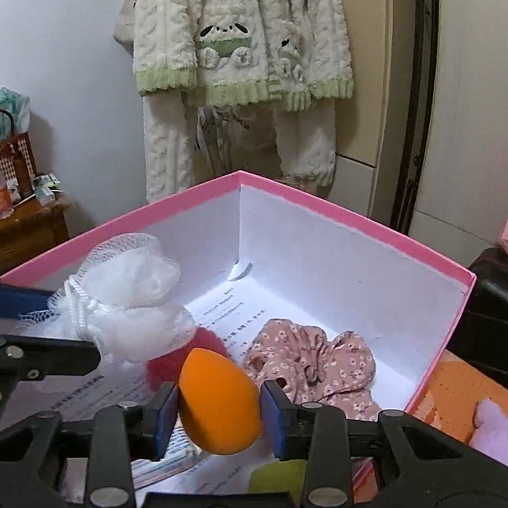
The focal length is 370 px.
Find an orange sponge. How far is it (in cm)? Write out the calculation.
Pixel: (219, 401)
Edge pixels: (218, 354), (221, 454)
Span in the image = √((221 − 218)² + (454 − 354)²) = 100 px
Real span ≈ 3.9 cm
Distance = focal length × real span / span in the image = 370 × 3.9 / 100 = 14.4 cm
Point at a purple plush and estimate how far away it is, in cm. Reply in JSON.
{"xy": [503, 439], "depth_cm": 18.0}
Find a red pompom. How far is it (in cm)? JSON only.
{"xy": [161, 369], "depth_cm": 23.1}
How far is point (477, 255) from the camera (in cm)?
73.4
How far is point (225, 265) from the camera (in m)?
0.343
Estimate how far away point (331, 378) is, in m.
0.229
